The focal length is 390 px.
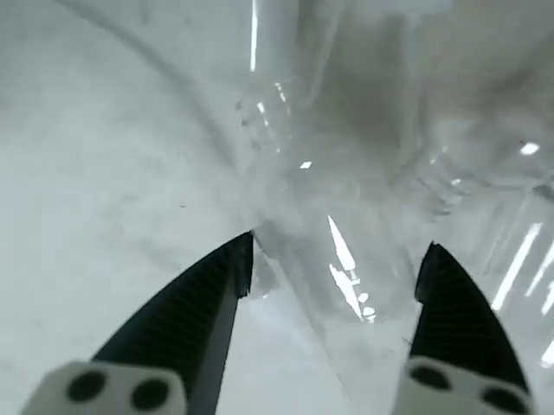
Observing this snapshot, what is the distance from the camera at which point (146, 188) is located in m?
0.146

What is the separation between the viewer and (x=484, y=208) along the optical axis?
0.453 feet

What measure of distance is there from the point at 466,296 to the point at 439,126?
0.185 feet

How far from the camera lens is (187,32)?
12.2 centimetres

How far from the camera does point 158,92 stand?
131 mm

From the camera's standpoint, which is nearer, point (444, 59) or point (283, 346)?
point (444, 59)

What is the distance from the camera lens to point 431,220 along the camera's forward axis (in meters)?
0.142

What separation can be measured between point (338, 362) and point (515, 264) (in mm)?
84

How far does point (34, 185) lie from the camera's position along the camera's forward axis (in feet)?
0.487

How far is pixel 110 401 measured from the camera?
6.8cm

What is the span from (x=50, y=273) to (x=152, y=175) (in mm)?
67

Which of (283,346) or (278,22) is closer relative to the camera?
(278,22)

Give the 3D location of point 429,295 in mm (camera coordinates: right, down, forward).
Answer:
(38, 23, 103)

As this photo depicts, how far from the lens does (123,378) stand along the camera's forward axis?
2.89 inches

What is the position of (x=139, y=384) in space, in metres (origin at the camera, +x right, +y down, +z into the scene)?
(-0.027, 0.033, 0.072)

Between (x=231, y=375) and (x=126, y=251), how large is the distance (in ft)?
0.251

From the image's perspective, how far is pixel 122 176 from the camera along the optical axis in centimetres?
14.4

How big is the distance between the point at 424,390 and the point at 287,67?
0.320 feet

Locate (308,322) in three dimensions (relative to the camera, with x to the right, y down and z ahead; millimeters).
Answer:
(10, 49, 168)

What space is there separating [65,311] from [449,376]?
0.530ft
